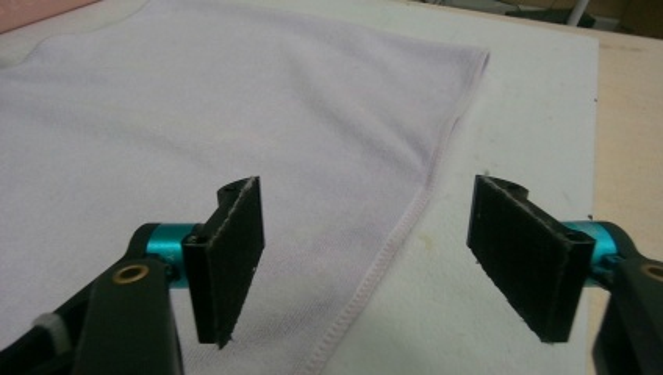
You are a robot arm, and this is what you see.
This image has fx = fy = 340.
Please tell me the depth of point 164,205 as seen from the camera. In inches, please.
Its depth is about 7.4 inches.
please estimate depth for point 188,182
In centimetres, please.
Its depth is about 19.9 centimetres.
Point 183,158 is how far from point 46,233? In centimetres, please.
It comes to 7.9 centimetres.
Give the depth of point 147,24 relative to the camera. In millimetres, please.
Around 372 millimetres.
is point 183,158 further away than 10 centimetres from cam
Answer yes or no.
yes
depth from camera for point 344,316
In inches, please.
The depth is 5.6 inches.
